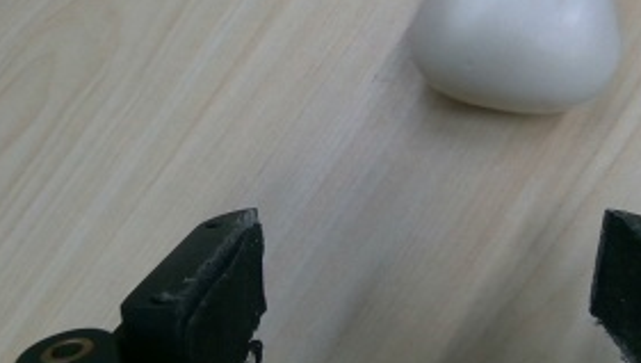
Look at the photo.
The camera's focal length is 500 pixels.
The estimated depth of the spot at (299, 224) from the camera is 14.3 cm.
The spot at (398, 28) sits 15.3 cm from the camera.
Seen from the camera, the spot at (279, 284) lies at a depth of 13.9 cm.
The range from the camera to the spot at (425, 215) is 13.4 cm.
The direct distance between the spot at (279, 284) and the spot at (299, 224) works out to 1.8 cm.
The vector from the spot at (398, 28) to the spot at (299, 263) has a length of 7.7 cm.
